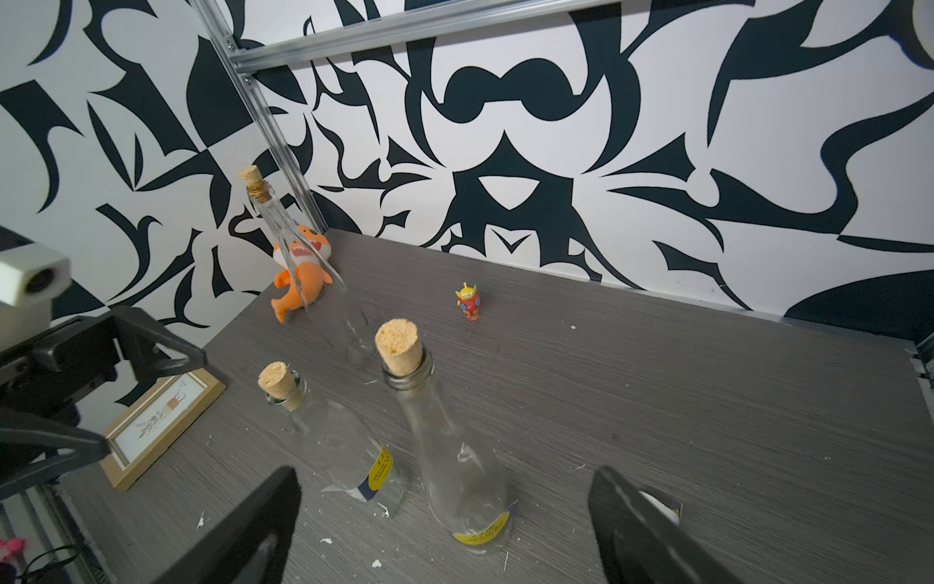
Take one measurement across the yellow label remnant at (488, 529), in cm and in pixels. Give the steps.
Actual size: about 4.6 cm
Edge pixels: (460, 542), (507, 522)
Size in the image = sqrt((507 - 460)^2 + (542 - 522)^2) = 51 px
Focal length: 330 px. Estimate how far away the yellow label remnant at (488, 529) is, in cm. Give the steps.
Distance from the camera = focal length * actual size / size in the image = 330 * 4.6 / 51 = 29.8 cm
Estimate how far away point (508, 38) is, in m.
0.454
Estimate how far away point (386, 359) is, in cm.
16.1
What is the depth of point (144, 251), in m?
0.644
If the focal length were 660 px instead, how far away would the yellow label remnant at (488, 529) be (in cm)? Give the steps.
Distance from the camera = focal length * actual size / size in the image = 660 * 4.6 / 51 = 59.5 cm
